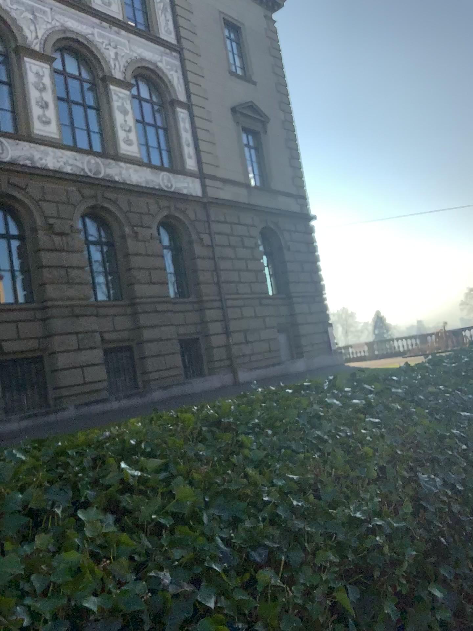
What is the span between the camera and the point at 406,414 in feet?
7.42

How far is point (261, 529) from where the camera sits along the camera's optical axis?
4.01 ft

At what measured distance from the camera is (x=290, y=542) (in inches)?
48.3

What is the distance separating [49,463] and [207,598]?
532 millimetres

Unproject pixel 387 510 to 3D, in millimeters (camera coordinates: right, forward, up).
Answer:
(449, 1566, -597)

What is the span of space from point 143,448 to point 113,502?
31 centimetres

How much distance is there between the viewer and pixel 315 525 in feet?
4.32

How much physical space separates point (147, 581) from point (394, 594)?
30.8 inches

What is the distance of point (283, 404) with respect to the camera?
208cm

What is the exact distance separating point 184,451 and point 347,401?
97 cm

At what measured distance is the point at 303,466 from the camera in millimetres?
1559

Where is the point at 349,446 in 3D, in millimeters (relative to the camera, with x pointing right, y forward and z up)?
(392, 1808, -470)

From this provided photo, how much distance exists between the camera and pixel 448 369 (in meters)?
3.13

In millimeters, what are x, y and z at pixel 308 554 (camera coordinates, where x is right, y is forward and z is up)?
(165, 1202, -559)

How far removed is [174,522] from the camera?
1.23 m

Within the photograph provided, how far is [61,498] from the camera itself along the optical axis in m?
1.16
